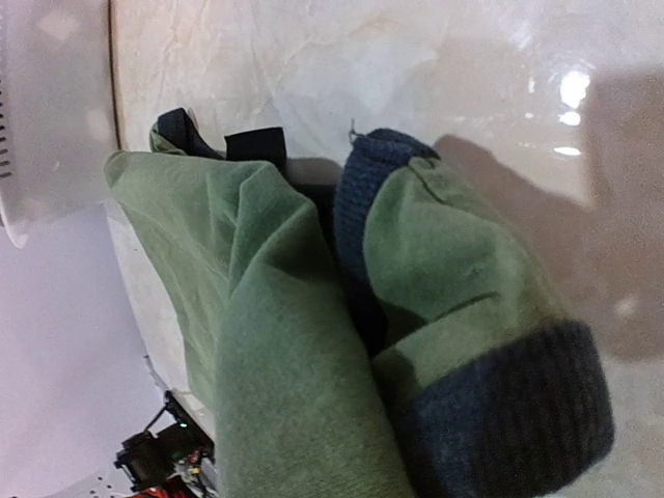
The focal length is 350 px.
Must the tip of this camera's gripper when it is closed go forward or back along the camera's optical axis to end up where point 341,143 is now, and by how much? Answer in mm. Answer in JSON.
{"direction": "forward", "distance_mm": 37}

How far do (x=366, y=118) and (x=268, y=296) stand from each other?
0.237 feet

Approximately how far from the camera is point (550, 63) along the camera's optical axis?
0.073 meters

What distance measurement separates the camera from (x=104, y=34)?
0.285 metres

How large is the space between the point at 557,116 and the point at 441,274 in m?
0.054

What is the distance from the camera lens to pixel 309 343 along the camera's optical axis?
2.96 inches

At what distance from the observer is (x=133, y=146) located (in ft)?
1.007

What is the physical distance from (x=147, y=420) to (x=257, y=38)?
2.697 ft

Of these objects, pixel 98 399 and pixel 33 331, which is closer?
pixel 33 331

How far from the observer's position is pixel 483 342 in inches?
2.46

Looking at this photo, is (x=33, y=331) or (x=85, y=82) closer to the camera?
(x=85, y=82)

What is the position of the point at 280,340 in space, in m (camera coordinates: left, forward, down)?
(0.012, 0.076, 0.021)

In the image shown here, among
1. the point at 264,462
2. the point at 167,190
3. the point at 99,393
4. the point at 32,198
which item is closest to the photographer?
the point at 264,462

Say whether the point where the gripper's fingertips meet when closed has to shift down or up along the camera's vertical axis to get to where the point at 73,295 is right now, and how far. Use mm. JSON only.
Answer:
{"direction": "down", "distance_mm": 31}

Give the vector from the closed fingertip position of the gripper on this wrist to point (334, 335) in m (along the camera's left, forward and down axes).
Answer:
(0.001, -0.015, -0.033)

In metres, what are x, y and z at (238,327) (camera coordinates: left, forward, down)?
(0.024, 0.084, 0.020)

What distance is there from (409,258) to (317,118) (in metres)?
0.079

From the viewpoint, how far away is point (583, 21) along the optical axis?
61 millimetres

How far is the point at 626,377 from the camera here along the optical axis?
7.8 centimetres

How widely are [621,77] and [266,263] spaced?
0.349 ft

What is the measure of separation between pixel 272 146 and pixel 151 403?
0.756 metres

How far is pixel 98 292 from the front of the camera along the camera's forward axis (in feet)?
1.772

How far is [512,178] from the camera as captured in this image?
91 mm

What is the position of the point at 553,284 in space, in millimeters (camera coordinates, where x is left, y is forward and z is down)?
(-65, 91, 11)

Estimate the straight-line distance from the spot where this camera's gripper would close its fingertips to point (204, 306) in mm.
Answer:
148

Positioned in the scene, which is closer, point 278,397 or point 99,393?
point 278,397

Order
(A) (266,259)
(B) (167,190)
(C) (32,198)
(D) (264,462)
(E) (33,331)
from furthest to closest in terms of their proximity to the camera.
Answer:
(E) (33,331) → (C) (32,198) → (B) (167,190) → (A) (266,259) → (D) (264,462)
